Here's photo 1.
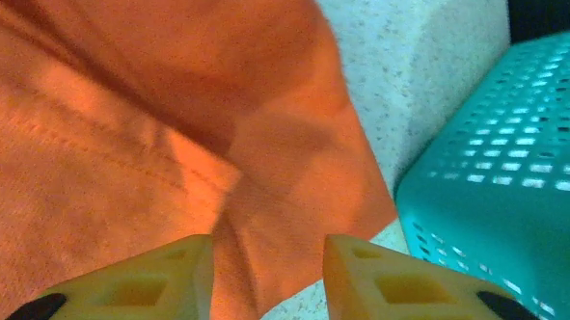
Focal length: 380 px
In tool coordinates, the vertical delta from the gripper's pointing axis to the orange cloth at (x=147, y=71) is 3.1cm up.
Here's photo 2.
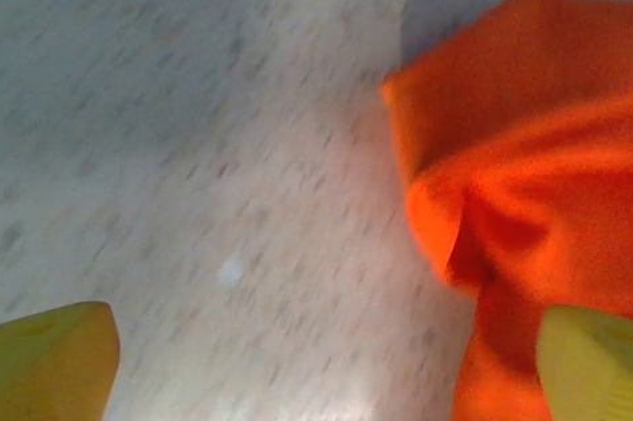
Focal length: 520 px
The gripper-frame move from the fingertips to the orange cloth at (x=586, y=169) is 6.9cm to the right, 0.3cm up and 5.3cm forward.
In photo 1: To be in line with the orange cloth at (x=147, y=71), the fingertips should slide 3.9cm to the left.
